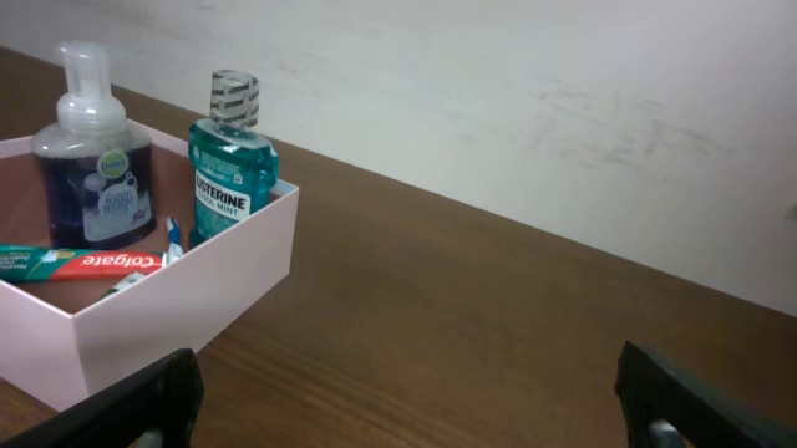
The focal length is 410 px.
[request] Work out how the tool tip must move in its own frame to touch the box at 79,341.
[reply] left by 0.150 meters / down by 0.059 meters / forward by 0.076 meters
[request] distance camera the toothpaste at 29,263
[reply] around 0.297 meters
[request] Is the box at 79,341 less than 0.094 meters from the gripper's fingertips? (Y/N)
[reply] N
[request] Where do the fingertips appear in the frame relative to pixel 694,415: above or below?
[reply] above
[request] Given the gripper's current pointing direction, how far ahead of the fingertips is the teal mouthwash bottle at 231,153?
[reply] around 0.212 meters
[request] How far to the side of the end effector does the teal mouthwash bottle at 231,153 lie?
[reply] left by 0.119 meters
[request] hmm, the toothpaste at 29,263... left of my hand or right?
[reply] left
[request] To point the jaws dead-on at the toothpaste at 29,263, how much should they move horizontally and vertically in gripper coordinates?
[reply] left by 0.272 meters / down by 0.079 meters
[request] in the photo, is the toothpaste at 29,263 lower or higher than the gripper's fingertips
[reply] higher
